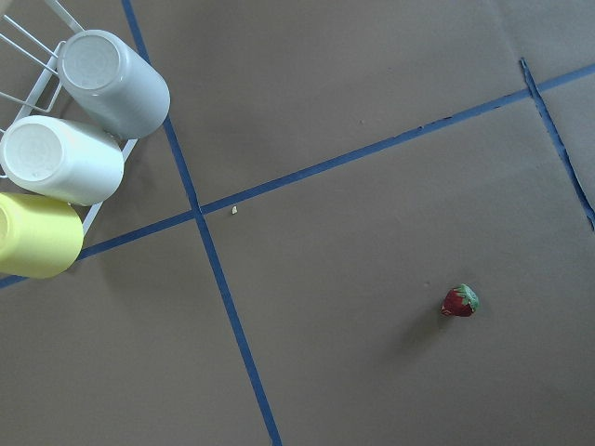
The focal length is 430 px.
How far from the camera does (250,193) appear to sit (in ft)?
1.552

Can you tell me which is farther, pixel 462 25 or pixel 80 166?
pixel 462 25

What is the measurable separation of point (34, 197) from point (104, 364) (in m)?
0.198

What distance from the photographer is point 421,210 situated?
1.536ft

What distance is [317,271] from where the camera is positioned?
0.462m

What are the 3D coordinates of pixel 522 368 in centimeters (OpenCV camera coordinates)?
(23.3, 14.8, 44.7)

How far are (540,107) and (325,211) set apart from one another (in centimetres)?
26.7

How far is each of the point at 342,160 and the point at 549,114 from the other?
0.776 feet

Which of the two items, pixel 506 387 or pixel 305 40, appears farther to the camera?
pixel 305 40

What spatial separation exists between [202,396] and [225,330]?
7.1 cm

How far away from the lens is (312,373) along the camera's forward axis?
45.0cm

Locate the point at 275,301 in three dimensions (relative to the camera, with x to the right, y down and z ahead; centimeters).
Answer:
(-2.4, 8.1, 45.9)

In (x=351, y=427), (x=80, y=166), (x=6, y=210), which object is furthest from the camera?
(x=351, y=427)

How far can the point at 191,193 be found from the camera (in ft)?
1.554

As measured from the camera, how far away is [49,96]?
1.572 ft

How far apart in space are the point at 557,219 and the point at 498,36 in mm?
216

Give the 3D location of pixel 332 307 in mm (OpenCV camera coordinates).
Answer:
(36, 86, 458)

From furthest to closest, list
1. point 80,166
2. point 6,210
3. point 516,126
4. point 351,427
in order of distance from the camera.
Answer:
point 516,126
point 351,427
point 80,166
point 6,210

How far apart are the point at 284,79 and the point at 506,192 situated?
0.901 ft

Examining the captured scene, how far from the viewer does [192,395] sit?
1.474 ft

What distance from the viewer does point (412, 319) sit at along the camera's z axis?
45.5cm

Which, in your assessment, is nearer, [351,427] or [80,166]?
[80,166]

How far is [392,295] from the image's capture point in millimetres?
458
